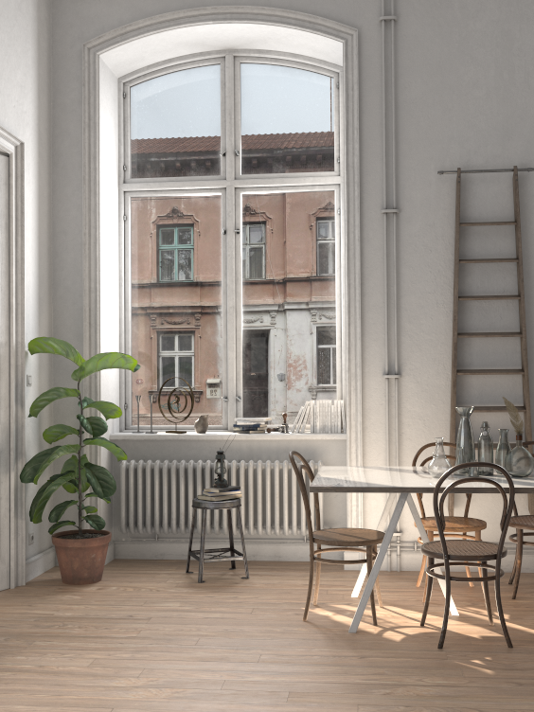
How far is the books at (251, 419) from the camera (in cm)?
634.3
